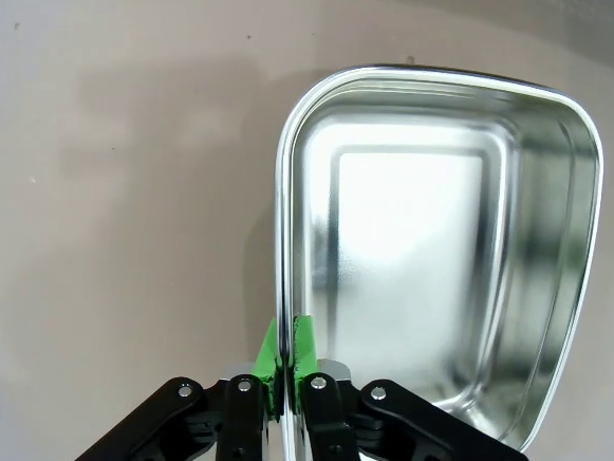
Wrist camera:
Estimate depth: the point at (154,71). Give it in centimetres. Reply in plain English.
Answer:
The depth of the point at (154,71) is 14.2 centimetres.
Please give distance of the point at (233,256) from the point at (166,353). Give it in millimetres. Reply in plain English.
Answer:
The 3D distance between the point at (233,256) and the point at (166,353) comes to 60 millimetres.
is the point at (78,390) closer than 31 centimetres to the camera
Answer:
yes
